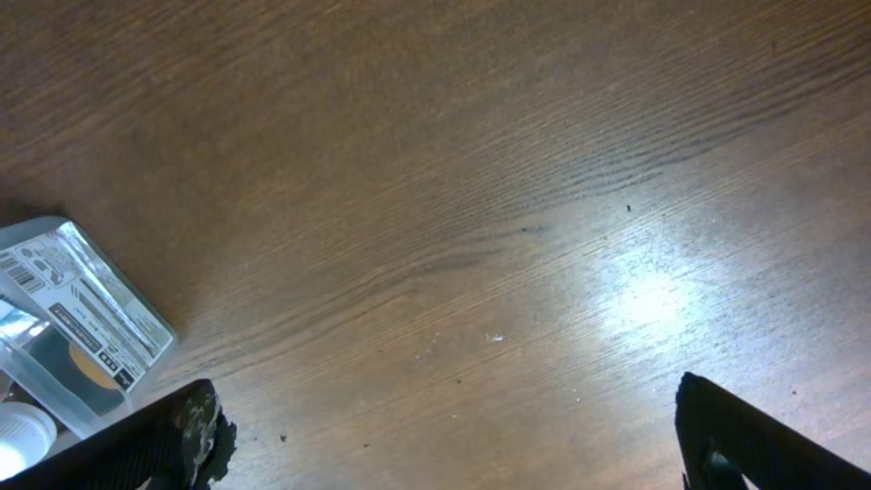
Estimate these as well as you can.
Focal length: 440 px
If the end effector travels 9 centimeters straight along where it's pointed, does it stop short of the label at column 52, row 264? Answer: Yep.
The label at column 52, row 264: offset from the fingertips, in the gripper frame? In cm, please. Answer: 19.9 centimeters left / 3.4 centimeters down / 12.9 centimeters forward.
